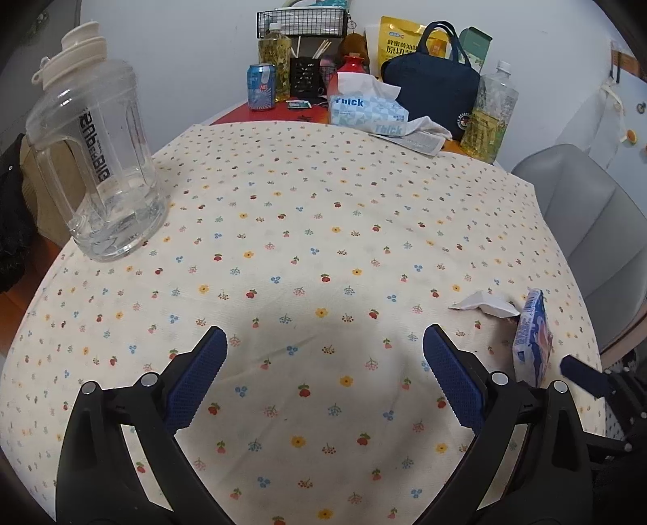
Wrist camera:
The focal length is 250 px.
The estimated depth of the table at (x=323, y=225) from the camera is 9in.
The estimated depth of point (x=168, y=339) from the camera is 6in.
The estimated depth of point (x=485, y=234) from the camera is 10in.
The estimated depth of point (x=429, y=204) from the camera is 11in.
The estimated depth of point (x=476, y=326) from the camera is 7in.
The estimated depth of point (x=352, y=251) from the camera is 8in.
